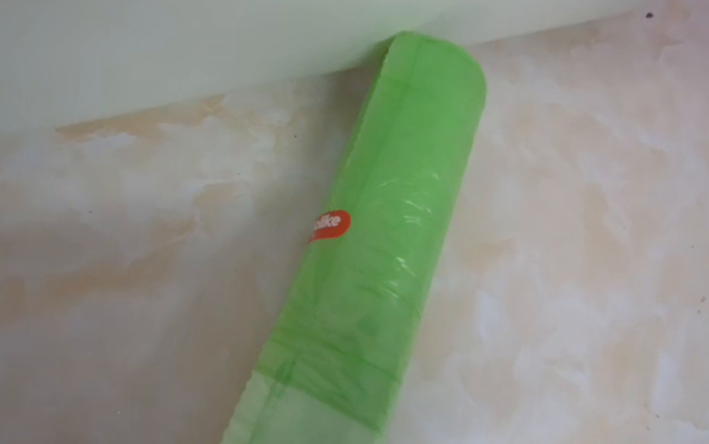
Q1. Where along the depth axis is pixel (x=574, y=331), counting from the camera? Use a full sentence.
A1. Pixel (x=574, y=331) has a depth from the camera of 20.7 cm.

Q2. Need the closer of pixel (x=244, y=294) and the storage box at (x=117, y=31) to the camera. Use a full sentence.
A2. Looking at pixel (x=244, y=294) and the storage box at (x=117, y=31), what sits nearer the lens is the storage box at (x=117, y=31).

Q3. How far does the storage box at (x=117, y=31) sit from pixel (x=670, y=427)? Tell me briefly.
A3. Straight-line distance, pixel (x=670, y=427) to the storage box at (x=117, y=31): 23.2 cm.

